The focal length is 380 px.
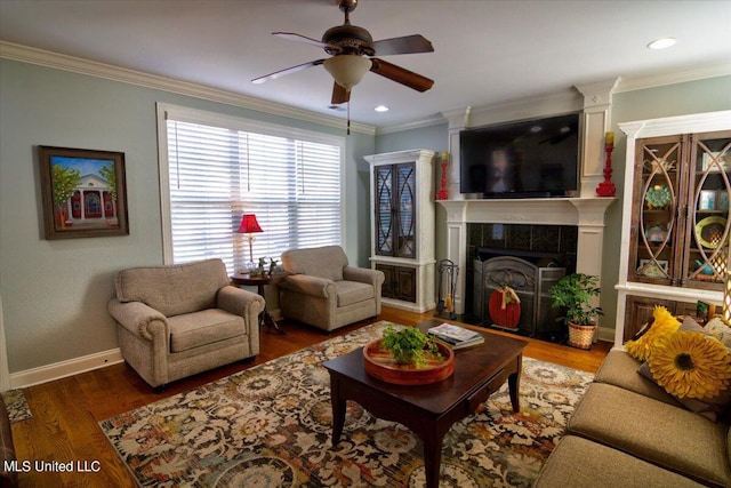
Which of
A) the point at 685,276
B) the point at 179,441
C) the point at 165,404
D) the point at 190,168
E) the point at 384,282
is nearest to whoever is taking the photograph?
the point at 179,441

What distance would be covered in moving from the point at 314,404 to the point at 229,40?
105 inches

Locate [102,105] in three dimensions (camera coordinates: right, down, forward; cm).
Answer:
(-225, -118, 322)

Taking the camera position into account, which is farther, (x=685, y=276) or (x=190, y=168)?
(x=190, y=168)

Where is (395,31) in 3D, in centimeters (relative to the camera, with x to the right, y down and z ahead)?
(21, -146, 258)

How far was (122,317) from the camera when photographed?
3002mm

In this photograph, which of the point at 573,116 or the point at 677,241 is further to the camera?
the point at 573,116

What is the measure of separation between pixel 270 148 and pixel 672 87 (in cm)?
409

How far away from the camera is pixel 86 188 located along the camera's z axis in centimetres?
316

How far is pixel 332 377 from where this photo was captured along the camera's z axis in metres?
2.18

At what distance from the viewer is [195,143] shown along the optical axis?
152 inches

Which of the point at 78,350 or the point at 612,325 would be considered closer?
the point at 78,350

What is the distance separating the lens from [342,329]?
431 centimetres

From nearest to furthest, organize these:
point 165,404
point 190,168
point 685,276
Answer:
point 165,404
point 685,276
point 190,168

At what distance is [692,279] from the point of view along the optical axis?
10.4 feet

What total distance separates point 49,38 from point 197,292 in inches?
86.3

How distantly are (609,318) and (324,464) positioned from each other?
336 centimetres

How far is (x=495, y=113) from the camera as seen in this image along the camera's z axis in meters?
4.46

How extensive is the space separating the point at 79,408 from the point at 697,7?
15.6 feet

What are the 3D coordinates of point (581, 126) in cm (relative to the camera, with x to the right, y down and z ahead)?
(222, -120, 386)

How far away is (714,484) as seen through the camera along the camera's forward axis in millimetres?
1340

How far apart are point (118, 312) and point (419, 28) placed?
317 centimetres

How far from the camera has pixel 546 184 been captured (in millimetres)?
4082
